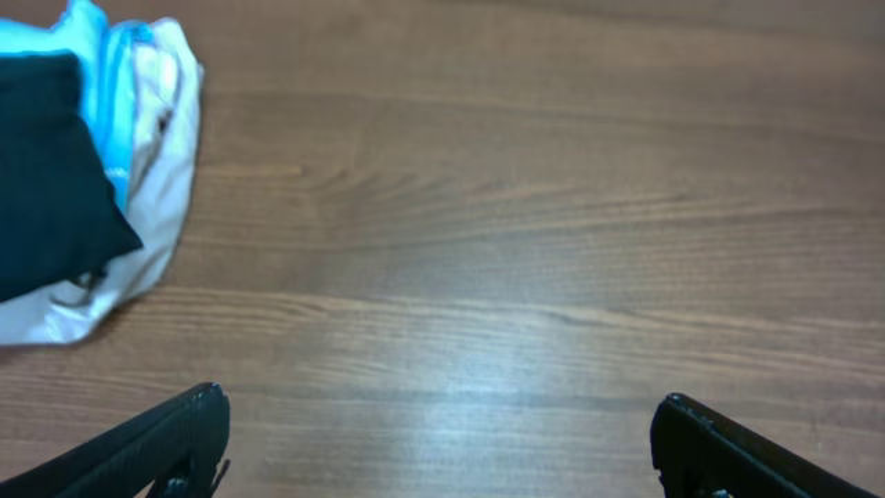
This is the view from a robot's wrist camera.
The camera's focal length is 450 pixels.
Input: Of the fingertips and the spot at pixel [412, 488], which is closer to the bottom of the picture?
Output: The spot at pixel [412, 488].
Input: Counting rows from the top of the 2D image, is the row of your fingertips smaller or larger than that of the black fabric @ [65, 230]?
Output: Larger.
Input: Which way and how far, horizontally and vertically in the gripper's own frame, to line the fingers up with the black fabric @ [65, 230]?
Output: Left 21.6 cm, then down 3.0 cm.
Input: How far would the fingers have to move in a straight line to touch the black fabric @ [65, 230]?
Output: 27.2 cm.
